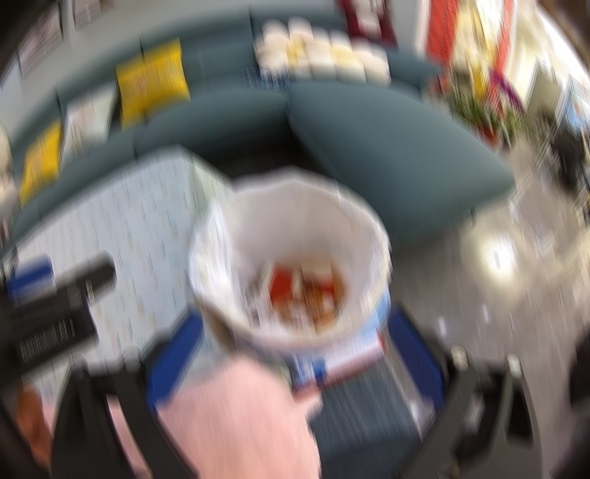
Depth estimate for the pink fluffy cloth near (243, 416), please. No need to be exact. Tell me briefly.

Depth: 15cm.

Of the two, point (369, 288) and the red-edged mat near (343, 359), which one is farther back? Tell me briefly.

The red-edged mat near (343, 359), it's more distant.

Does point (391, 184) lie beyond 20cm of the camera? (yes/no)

yes

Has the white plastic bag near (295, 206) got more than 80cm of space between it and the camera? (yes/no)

no

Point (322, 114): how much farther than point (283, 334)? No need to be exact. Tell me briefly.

46cm more distance.

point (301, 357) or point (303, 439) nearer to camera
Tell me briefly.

It looks like point (303, 439) is nearer.

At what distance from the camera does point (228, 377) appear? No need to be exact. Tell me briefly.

19cm or so.

